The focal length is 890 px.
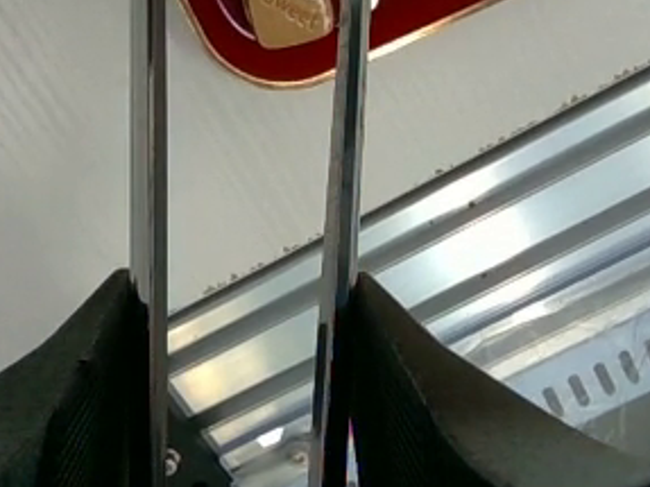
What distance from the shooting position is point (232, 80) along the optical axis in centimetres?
28.5

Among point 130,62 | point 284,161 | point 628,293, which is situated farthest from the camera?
point 628,293

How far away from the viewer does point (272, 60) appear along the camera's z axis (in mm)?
268

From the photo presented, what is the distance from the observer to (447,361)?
0.107 meters

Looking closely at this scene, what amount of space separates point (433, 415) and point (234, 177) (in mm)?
220

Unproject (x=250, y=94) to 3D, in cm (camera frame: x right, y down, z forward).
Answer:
(-2.5, -4.9, 28.8)

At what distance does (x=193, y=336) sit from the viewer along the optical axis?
1.084ft

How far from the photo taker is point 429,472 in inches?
3.13

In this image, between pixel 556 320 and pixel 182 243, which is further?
pixel 556 320

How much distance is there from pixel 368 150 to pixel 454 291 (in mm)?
66

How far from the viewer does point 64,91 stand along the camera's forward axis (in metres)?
0.279

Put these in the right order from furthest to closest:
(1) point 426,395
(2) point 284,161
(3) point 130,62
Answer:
(2) point 284,161, (3) point 130,62, (1) point 426,395

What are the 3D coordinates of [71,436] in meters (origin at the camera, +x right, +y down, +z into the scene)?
(-0.024, 0.018, 0.084)

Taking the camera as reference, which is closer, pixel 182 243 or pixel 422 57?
pixel 422 57

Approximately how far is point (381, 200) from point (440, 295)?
47 millimetres

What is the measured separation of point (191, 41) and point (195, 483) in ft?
0.598

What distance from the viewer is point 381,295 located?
0.134 meters

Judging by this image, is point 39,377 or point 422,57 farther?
point 422,57

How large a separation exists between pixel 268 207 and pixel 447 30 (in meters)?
0.084

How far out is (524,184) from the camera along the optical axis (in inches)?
12.48

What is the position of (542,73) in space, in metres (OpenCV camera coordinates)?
(0.072, -0.057, 0.298)

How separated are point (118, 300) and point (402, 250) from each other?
0.204 m

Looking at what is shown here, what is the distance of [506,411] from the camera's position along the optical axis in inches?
3.65
